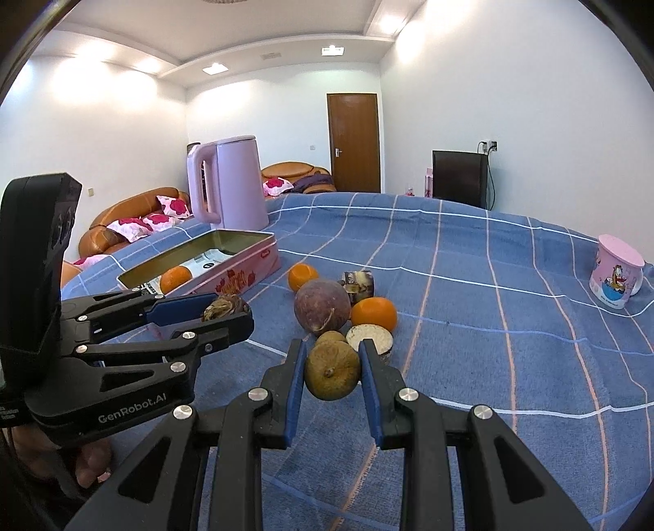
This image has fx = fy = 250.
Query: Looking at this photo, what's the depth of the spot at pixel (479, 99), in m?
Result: 1.210 m
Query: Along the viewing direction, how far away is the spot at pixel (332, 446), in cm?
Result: 12.5 cm
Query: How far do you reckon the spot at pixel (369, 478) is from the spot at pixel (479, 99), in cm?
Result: 209.6 cm
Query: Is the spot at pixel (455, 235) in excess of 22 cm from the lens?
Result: Yes
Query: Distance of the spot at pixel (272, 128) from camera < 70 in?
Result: No
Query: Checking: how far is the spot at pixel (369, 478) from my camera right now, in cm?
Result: 10.4 cm
